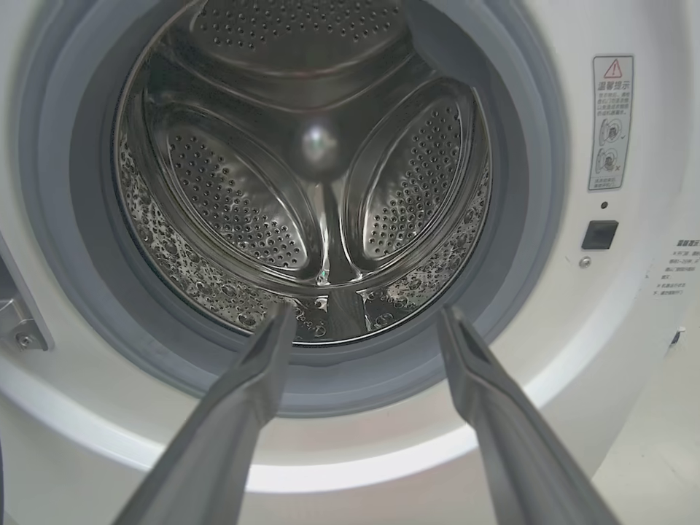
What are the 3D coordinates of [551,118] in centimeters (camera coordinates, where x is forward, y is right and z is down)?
(18.9, 11.3, -8.1)

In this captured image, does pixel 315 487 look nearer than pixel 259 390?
No

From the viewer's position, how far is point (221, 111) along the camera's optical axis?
509 mm

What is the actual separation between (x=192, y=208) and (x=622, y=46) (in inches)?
20.38

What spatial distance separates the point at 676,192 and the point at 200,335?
13.78 inches

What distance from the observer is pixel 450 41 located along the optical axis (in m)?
0.182

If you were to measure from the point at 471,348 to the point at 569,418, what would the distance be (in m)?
0.289

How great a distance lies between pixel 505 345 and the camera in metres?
0.275

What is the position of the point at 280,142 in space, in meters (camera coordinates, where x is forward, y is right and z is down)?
(0.546, -0.106, -0.183)

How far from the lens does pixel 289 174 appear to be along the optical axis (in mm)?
571

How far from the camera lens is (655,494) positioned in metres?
0.500

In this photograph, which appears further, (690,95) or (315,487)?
(315,487)

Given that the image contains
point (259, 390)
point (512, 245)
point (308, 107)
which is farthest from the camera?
point (308, 107)

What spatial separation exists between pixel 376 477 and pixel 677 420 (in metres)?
0.679

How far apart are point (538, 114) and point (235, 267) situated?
495mm

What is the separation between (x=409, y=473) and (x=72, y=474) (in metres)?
0.276

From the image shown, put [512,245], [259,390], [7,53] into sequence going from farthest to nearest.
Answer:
[512,245] → [7,53] → [259,390]

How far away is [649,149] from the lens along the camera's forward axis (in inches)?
7.83

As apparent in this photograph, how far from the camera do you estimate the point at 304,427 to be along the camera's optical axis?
305mm

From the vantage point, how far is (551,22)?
6.65 inches

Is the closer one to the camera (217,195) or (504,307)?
(504,307)

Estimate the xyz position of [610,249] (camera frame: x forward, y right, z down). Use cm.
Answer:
(23.5, 18.3, -0.9)

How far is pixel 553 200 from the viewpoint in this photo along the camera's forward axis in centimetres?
21.3
